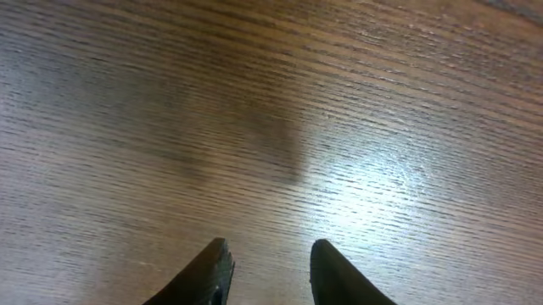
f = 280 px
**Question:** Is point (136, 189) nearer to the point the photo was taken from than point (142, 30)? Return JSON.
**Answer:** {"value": false}

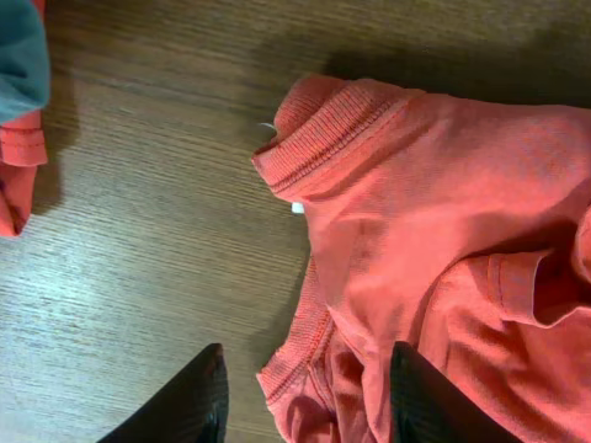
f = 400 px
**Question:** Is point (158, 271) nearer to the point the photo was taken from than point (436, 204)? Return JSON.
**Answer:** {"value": false}

